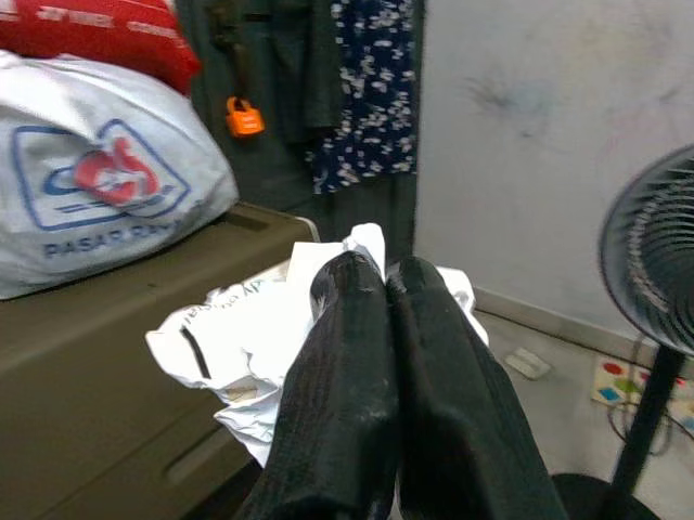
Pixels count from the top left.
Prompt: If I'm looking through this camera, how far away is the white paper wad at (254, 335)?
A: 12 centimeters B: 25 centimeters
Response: A

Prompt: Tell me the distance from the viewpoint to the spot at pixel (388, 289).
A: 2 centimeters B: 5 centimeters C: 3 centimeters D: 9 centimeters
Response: D

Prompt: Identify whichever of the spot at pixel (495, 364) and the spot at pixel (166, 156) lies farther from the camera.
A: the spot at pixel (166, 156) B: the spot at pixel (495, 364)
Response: A

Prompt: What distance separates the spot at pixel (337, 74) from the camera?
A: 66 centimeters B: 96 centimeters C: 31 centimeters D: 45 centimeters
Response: B

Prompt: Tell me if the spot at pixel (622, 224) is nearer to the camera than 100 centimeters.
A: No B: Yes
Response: B

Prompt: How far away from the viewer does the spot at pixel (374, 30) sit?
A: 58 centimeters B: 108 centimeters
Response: B

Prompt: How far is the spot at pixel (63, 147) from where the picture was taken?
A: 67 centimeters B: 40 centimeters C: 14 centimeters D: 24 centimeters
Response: B

